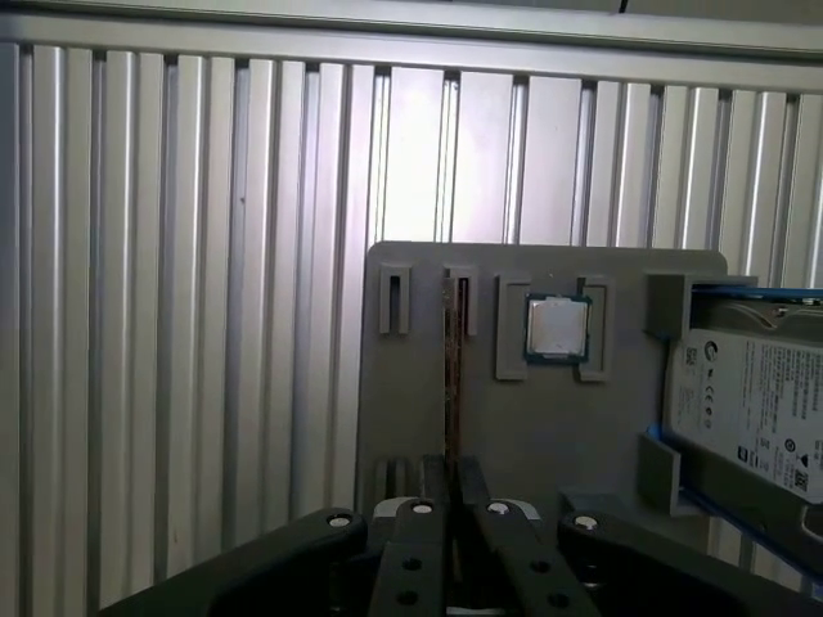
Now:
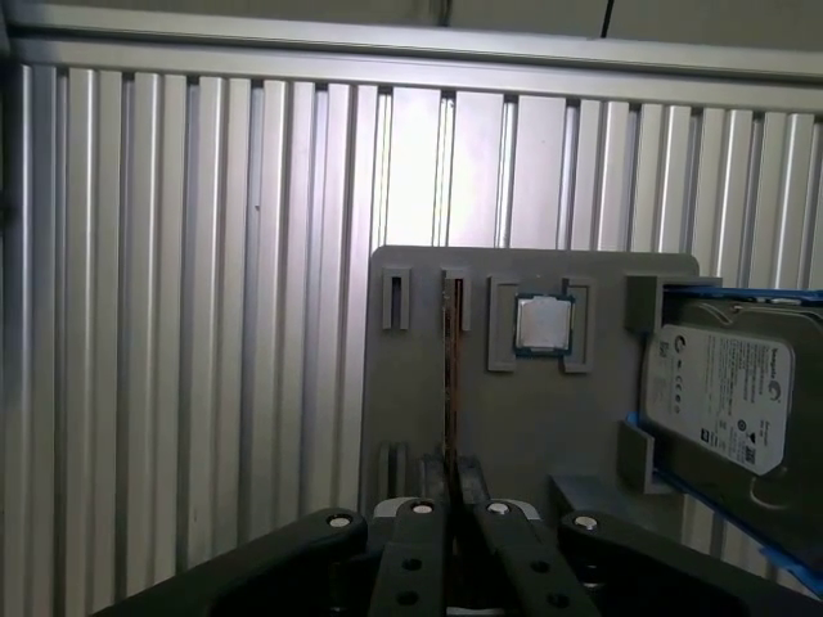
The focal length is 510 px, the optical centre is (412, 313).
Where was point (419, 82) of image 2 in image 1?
[420, 62]
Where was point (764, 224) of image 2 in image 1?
[798, 218]
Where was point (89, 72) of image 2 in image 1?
[56, 50]
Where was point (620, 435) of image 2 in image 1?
[640, 449]
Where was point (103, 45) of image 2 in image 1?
[72, 20]
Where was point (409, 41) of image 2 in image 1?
[409, 17]
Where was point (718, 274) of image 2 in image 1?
[748, 273]
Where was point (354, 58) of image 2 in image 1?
[349, 35]
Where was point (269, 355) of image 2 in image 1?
[255, 361]
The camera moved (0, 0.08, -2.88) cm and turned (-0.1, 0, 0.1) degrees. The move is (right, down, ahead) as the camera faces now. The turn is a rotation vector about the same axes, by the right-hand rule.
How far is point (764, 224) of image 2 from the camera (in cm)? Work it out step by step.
In image 1: (798, 218)
Lens distortion: small
With the camera's turn undone = (798, 218) rotated by (0.1, 0, -0.1) degrees = (798, 216)
Disparity in x = 798 − 764 = 34 px
Pixels from centre = 798 − 412 = 386 px
Depth = (focal length × move right − pixels from centre × move ahead) ÷ disparity = (510 × 0 − 386 × (-2.88)) ÷ 34 = (0 − (-1111.68)) ÷ 34 = 1111.68 ÷ 34 = 32.7 cm
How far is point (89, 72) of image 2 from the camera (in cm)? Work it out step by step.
In image 1: (56, 50)
Lens distortion: small
With the camera's turn undone = (56, 50) rotated by (0.1, 0, -0.1) degrees = (55, 49)
Disparity in x = 55 − 89 = -34 px
Pixels from centre = 55 − 412 = -357 px
Depth = (focal length × move right − pixels from centre × move ahead) ÷ disparity = (510 × 0 − (-357) × (-2.88)) ÷ (-34) = (0 − 1028.16) ÷ (-34) = -1028.16 ÷ (-34) = 30.2 cm
